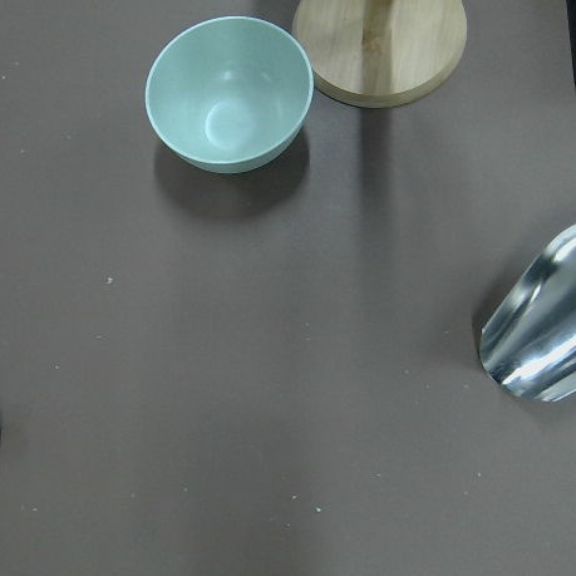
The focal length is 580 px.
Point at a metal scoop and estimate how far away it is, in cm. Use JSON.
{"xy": [557, 333], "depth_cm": 40.8}
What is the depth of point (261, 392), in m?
0.45
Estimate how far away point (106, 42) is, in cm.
55.7
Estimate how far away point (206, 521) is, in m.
0.44
